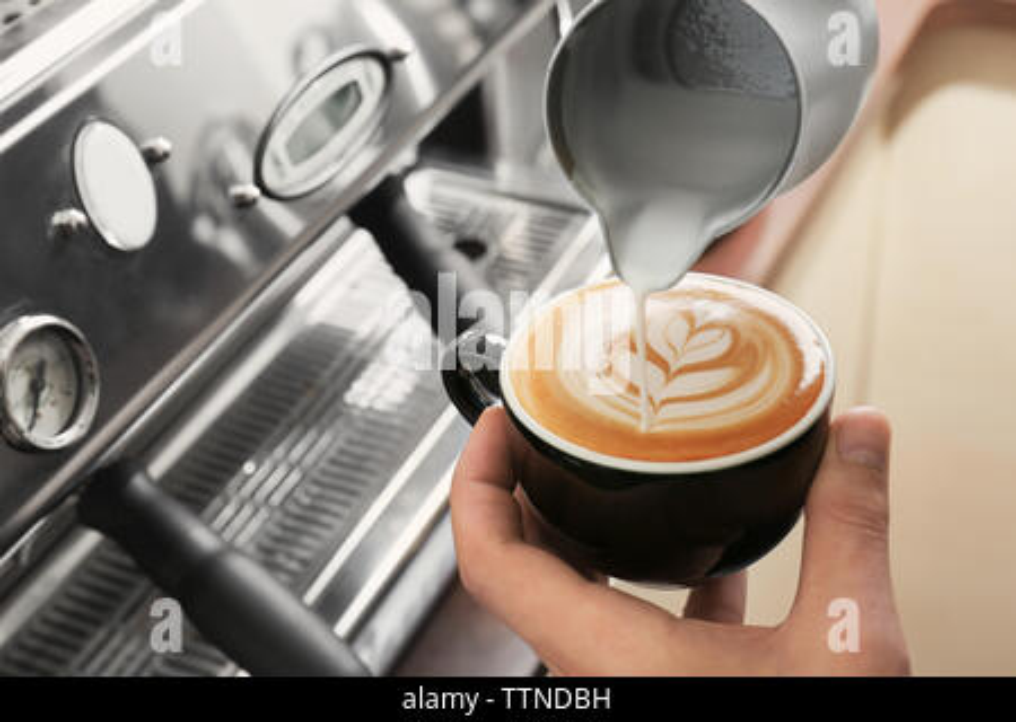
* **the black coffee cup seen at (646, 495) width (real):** 0.09 m
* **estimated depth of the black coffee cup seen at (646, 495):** 0.53 m
